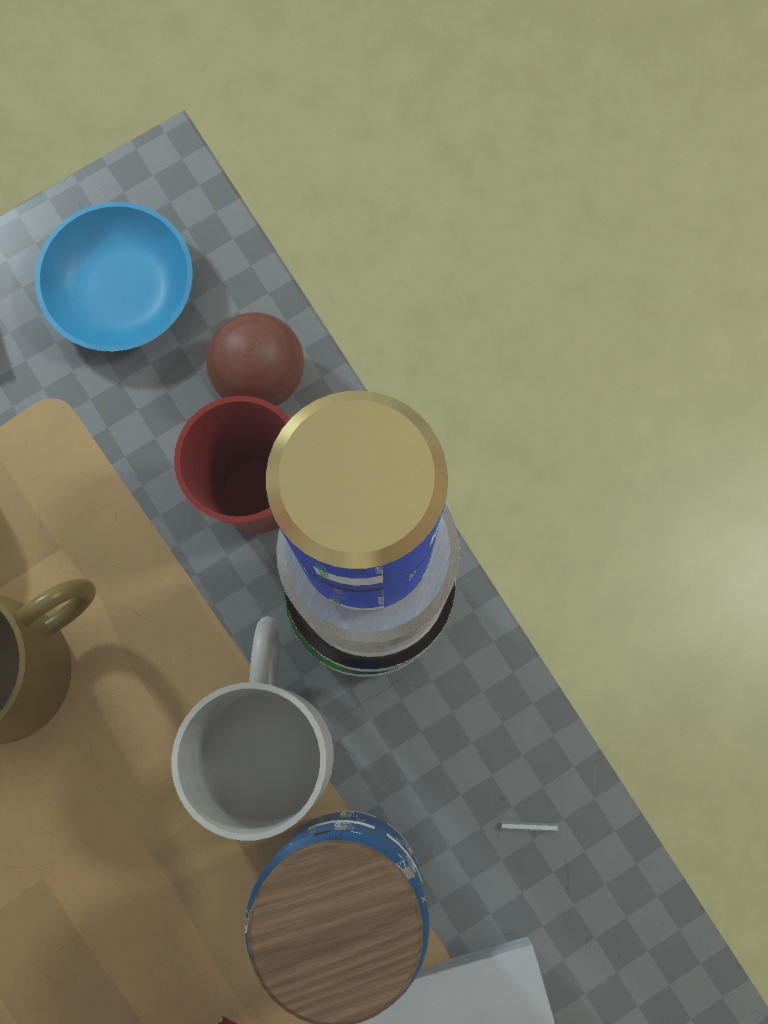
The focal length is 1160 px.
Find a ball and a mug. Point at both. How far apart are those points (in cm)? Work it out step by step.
Ball: at (255, 358), depth: about 64.6 cm
Mug: at (252, 752), depth: about 65.9 cm
Difference in the image plane: about 22.1 cm
Depth difference = 65.9 - 64.6 = 1.3 cm
Distance = sqrt(difference in the image plane^2 + depth difference^2) = sqrt(22.1^2 + 1.3^2) = 22.1 cm
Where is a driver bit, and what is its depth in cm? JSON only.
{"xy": [529, 826], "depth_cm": 65.1}
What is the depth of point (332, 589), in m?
0.403
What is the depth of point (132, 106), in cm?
158.8
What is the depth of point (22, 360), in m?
0.705
